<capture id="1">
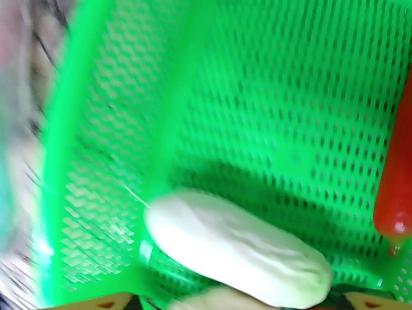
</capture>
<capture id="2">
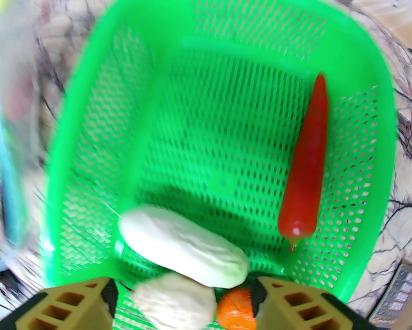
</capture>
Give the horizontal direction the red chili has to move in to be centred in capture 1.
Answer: left
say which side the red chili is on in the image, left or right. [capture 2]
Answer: right
